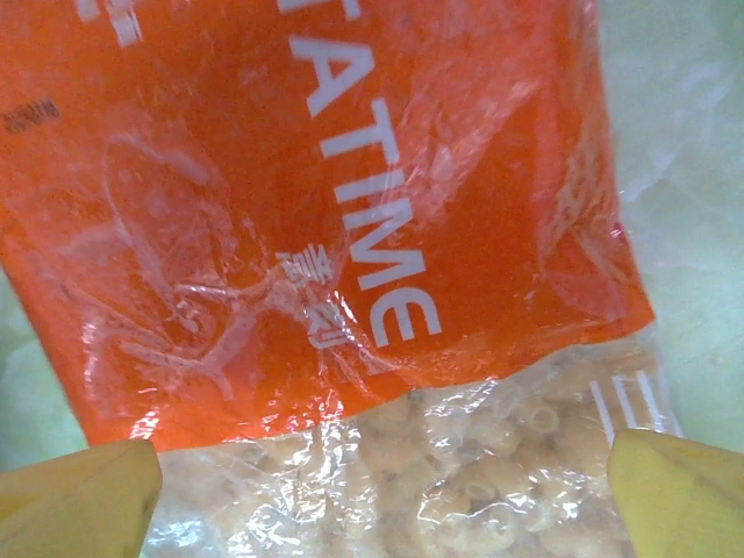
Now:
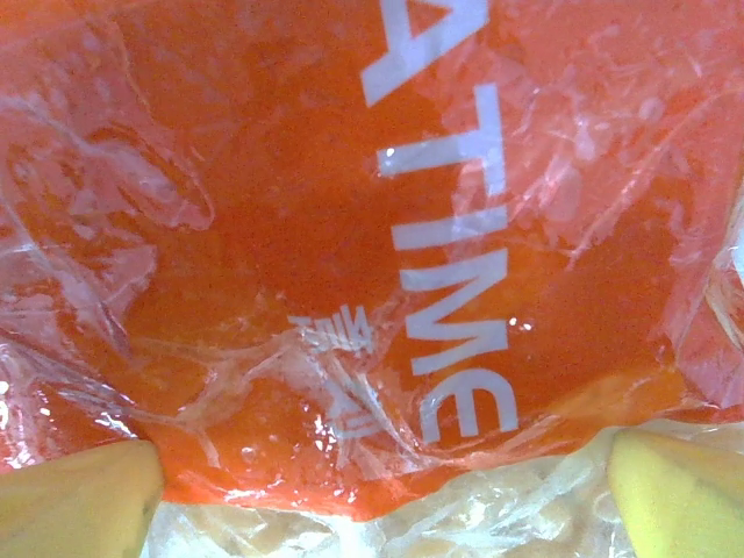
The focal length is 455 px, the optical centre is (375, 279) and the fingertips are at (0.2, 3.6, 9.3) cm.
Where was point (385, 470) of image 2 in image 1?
[353, 373]
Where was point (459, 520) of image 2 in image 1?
[427, 434]
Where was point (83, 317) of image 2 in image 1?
[146, 276]
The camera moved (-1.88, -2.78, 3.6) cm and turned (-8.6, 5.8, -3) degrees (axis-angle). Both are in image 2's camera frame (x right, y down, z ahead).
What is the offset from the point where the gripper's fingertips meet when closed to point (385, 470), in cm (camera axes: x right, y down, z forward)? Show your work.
In image 1: (353, 373)
Lens distortion: small
Corrected for the turn = (353, 373) rotated by (8.6, -5.8, 3) degrees = (304, 302)
Disparity in y = 302 - 470 = -168 px
Pixels from centre = 302 - 279 = 23 px
Depth = (focal length × move down - pixels from centre × move ahead) / disparity = (455 × (-2.78) - 23 × 3.6) / (-168) = (-1264.9 - 82.8) / (-168) = -1347.7 / (-168) = 8.0 cm
Right of the camera = (x - centre x) × depth / focal length = (385 - 375) × 8.0 / 455 = 0.2 cm
Down from the camera = (y - centre y) × depth / focal length = (470 - 279) × 8.0 / 455 = 3.4 cm
Offset = (right, down, depth) - fingertips = (0.2, 3.4, 8.0) - (0.2, 3.6, 9.3) = (0.0, -0.2, -1.3) cm
Between the fingers? yes
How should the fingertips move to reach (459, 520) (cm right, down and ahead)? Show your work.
In image 1: (427, 434)
Lens distortion: small
Corrected for the turn = (427, 434) rotated by (8.6, -5.8, 3) degrees = (373, 362)
Disparity in y = 362 - 520 = -158 px
Pixels from centre = 362 - 279 = 83 px
Depth = (focal length × move down - pixels from centre × move ahead) / disparity = (455 × (-2.78) - 83 × 3.6) / (-158) = (-1264.9 - 298.8) / (-158) = -1563.7 / (-158) = 9.9 cm
Right of the camera = (x - centre x) × depth / focal length = (459 - 375) × 9.9 / 455 = 1.8 cm
Down from the camera = (y - centre y) × depth / focal length = (520 - 279) × 9.9 / 455 = 5.2 cm
Offset = (right, down, depth) - fingertips = (1.8, 5.2, 9.9) - (0.2, 3.6, 9.3) = (1.6, 1.6, 0.6) cm
Between the fingers? maybe
